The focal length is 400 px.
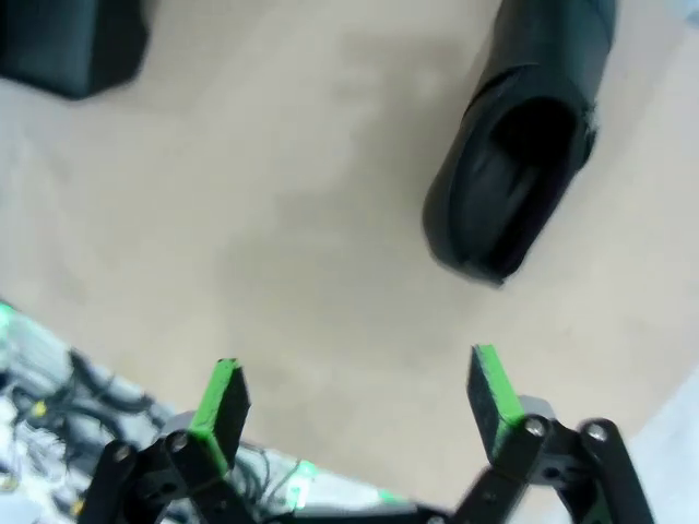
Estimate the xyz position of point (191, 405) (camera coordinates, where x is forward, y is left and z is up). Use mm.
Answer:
(399, 174, -147)

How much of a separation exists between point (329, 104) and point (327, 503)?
0.588m

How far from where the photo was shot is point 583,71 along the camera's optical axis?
169 millimetres

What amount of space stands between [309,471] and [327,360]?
1.245 feet

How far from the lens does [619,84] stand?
0.232 m

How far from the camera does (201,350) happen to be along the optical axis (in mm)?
364

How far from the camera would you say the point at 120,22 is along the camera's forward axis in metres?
0.208

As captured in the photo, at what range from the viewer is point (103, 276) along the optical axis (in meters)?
0.341

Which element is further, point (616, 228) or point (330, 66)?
point (616, 228)

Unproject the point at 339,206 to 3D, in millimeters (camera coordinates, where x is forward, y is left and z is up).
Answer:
(296, 7, 50)

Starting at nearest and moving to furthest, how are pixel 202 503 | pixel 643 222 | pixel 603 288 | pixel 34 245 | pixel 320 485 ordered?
pixel 202 503 < pixel 643 222 < pixel 603 288 < pixel 34 245 < pixel 320 485

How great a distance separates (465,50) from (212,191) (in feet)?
0.720

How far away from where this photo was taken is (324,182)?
0.289 metres

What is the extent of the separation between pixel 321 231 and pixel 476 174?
14.3 cm

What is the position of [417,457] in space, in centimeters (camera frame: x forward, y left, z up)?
(40.2, -7.6, -20.5)

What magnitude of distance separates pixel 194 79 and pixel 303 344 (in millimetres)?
242

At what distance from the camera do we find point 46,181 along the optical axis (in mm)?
303

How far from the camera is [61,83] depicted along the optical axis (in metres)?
0.208

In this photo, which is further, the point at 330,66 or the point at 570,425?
the point at 570,425

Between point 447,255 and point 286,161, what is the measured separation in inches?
5.59

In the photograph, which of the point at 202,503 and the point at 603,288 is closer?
the point at 202,503

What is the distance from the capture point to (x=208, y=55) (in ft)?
0.832

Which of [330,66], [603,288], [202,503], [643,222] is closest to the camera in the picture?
[202,503]
